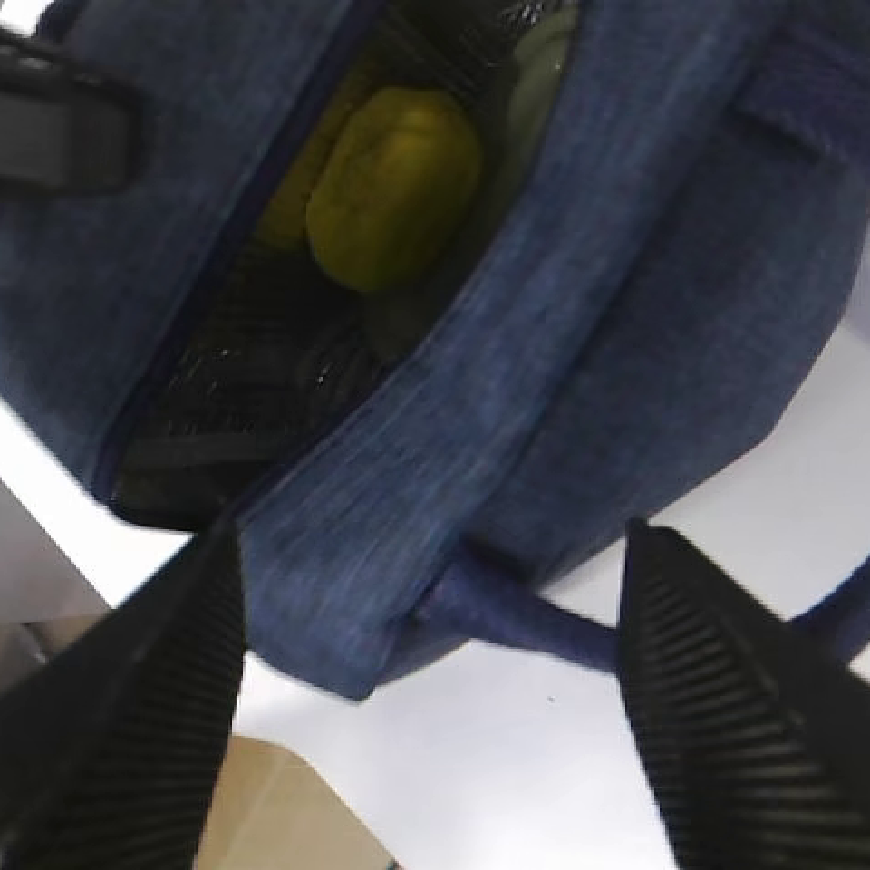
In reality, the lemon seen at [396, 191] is 4.7 centimeters wide.
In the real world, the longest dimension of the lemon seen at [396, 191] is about 6.8 centimeters.
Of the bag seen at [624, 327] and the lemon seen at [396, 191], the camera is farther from the lemon.
